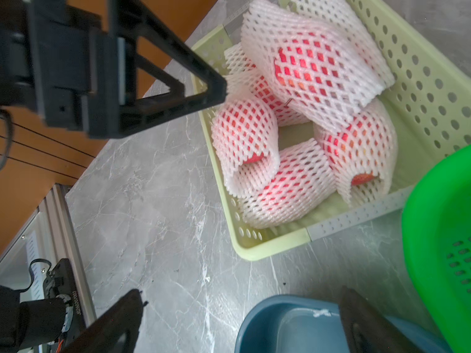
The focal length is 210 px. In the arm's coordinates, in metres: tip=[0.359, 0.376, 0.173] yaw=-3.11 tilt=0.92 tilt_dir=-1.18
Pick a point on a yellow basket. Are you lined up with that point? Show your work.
Yellow basket: at (272, 247)
Where the gripper would land if lowered straight down: (303, 283)
Offset right in the picture ≈ -0.008 m
Offset up in the picture ≈ 0.028 m
Picture right, in the arm's axes = (cos(yaw), sin(yaw)) = (cos(-3.11), sin(-3.11)) = (-1.000, -0.032)
Picture up, in the arm's axes = (-sin(yaw), cos(yaw)) = (0.032, -1.000)
Move = offset right × picture right + offset up × picture up = -0.008 × (-1.000, -0.032) + 0.028 × (0.032, -1.000) = (0.009, -0.028) m
Target = tip + move = (0.359, 0.376) + (0.009, -0.028) = (0.368, 0.348) m
Length of the move = √(0.009² + (-0.028)²) = 0.029 m
Lined up (within 0.02 m)? 0.029 ≥ 0.02, so no
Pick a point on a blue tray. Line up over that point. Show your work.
Blue tray: at (272, 338)
Where the gripper would land if lowered straight down: (303, 283)
Offset right in the picture ≈ -0.037 m
Offset up in the picture ≈ -0.050 m
Picture right, in the arm's axes = (cos(yaw), sin(yaw)) = (cos(-3.11), sin(-3.11)) = (-1.000, -0.032)
Picture up, in the arm's axes = (-sin(yaw), cos(yaw)) = (0.032, -1.000)
Move = offset right × picture right + offset up × picture up = -0.037 × (-1.000, -0.032) + (-0.050) × (0.032, -1.000) = (0.035, 0.051) m
Target = tip + move = (0.359, 0.376) + (0.035, 0.051) = (0.394, 0.427) m
Length of the move = √(0.035² + 0.051²) = 0.062 m
Already lined up (within 0.02 m)? 0.062 ≥ 0.02, so no
